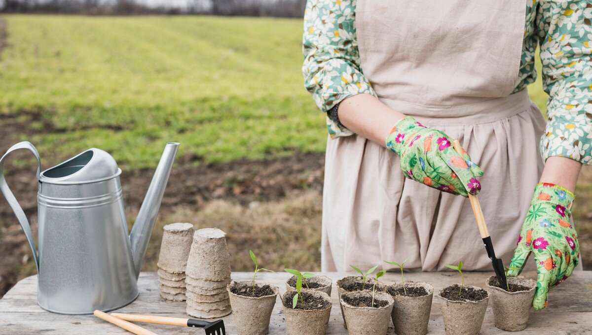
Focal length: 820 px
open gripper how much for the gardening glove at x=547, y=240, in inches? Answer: 3.7 inches
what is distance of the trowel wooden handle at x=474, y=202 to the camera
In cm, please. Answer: 123.4 centimeters
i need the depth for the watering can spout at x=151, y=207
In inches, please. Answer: 52.6 inches
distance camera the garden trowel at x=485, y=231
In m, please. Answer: 1.208 meters
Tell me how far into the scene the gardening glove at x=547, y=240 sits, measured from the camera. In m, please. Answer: 1.239 meters
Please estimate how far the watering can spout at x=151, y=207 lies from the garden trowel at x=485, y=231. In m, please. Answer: 0.533 meters
